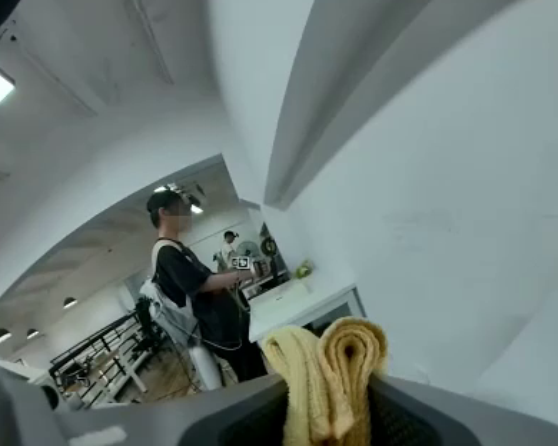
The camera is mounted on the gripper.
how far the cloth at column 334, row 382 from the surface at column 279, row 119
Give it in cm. 77.2 centimeters.
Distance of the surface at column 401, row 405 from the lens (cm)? 5.1 centimeters.
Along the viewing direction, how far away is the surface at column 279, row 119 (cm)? 72.3 centimeters.
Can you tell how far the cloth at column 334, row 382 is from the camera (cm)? 6.8 centimeters.
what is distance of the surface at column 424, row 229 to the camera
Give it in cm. 45.7 centimeters.
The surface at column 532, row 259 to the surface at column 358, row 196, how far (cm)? 57.6 centimeters.
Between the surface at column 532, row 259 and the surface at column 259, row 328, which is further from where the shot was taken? The surface at column 259, row 328.
